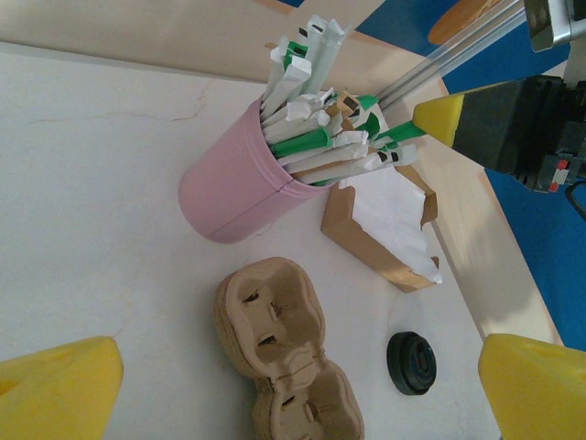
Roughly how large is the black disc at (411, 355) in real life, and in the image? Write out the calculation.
Physical size ≈ 8.7 cm
Edge pixels: (411, 332), (411, 395)
Size in pixels = 395 − 332 = 63 px
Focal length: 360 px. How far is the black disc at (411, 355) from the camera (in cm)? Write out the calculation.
Depth = focal length × physical size / size in pixels = 360 × 8.7 / 63 = 49.7 cm
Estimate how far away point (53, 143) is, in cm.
33.3
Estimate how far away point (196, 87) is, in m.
0.469
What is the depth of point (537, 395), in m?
0.073
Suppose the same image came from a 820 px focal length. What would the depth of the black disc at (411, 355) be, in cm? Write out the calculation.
Depth = focal length × physical size / size in pixels = 820 × 8.7 / 63 = 113.2 cm
